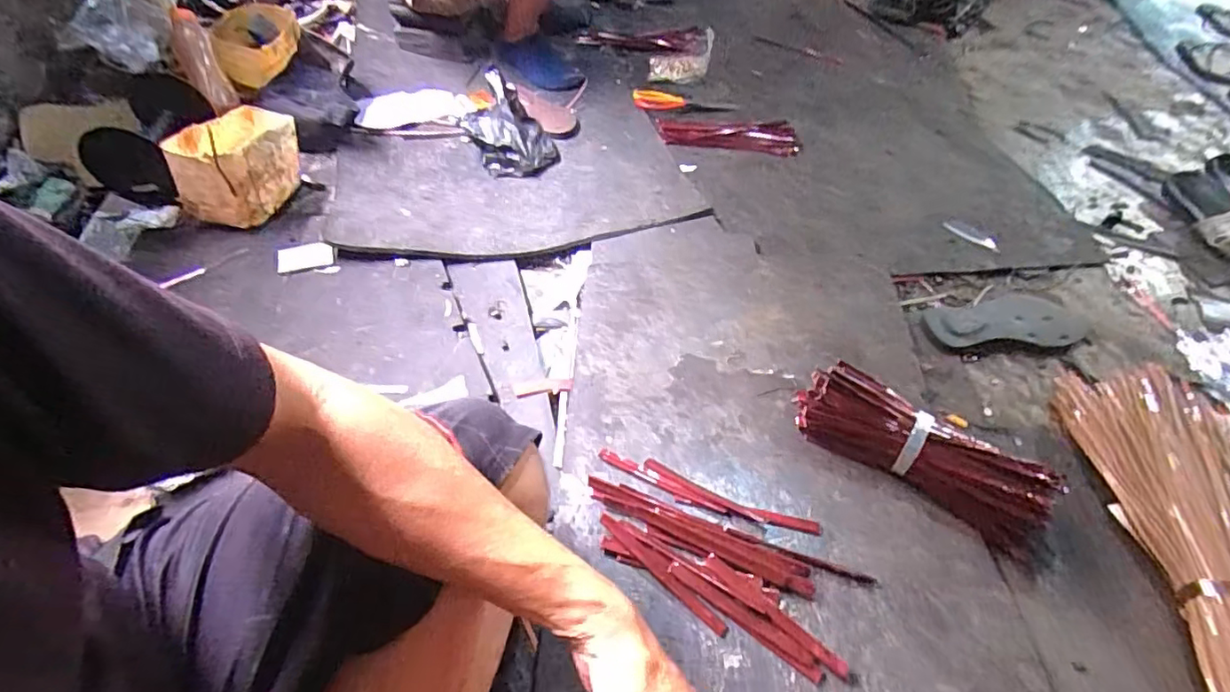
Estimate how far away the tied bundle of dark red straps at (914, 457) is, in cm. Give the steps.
Edge pixels: (795, 394), (1047, 523)
Physical span: about 30.3 cm
Span in pixels = sqrt((1047 - 795)^2 + (523 - 394)^2) = 283 px
Focal length: about 580 px
Distance from the camera = focal length * physical span / span in pixels = 580 * 30.3 / 283 = 62.1 cm
